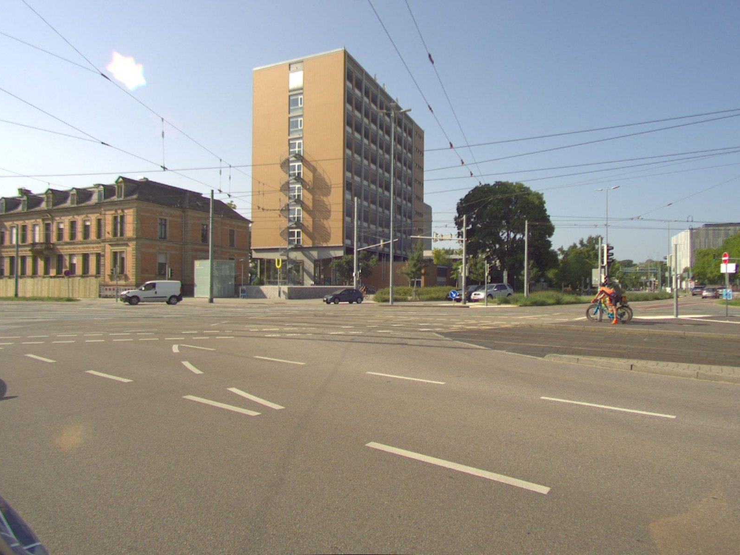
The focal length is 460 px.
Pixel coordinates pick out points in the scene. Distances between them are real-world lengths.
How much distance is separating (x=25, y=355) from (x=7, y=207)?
71.4m

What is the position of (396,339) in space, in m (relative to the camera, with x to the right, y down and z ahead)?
(0.78, 1.78, 13.59)

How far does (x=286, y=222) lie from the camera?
252 feet

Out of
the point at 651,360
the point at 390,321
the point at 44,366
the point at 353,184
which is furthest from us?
the point at 353,184

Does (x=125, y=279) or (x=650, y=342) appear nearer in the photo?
(x=650, y=342)

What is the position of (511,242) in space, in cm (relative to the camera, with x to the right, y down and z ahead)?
(2292, -551, 7539)

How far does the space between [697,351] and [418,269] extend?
41129 mm

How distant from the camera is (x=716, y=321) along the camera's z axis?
21.9 meters

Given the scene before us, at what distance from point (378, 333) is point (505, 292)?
31.6 metres

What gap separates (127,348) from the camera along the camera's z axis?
11001 mm

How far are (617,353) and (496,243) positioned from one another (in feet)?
230

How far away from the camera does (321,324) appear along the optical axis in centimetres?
1888

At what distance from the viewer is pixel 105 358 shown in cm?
925

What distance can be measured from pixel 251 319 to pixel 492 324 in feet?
35.2

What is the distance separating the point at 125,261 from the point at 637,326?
2039 inches

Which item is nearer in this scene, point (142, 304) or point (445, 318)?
point (445, 318)

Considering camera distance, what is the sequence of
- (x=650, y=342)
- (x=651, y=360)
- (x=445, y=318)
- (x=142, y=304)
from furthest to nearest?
(x=142, y=304), (x=445, y=318), (x=650, y=342), (x=651, y=360)

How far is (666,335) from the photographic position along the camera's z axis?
1532cm

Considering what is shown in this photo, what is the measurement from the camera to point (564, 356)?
9.66 metres

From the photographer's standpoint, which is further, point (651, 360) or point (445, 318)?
point (445, 318)

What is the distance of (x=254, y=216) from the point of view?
261ft

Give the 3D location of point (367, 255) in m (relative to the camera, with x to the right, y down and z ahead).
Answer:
(-0.38, -3.27, 72.90)

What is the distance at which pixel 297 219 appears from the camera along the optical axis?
7471 centimetres
